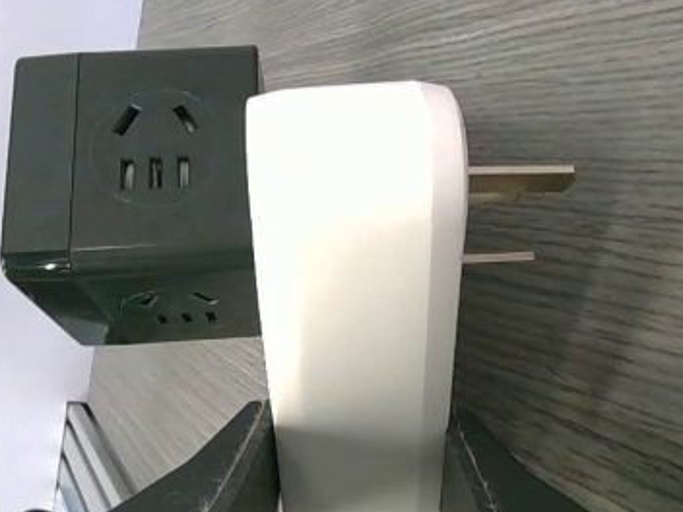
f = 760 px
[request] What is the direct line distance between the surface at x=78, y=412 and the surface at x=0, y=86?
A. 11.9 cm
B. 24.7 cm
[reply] B
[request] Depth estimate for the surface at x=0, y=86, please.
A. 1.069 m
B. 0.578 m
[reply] B
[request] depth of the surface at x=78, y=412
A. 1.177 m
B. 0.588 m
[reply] B
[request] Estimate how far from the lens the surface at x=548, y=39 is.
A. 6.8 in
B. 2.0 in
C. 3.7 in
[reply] A
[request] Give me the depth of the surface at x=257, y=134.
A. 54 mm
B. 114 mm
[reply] B
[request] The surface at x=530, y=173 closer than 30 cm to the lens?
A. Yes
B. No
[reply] A
